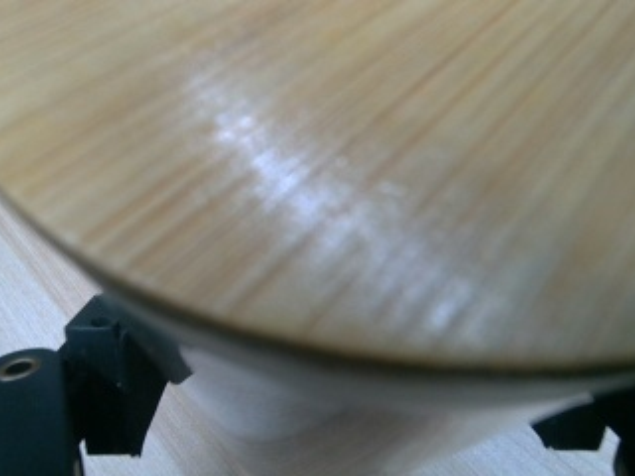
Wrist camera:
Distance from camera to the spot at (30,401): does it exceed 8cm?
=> No
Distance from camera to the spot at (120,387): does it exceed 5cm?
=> Yes
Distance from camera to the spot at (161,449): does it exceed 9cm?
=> Yes
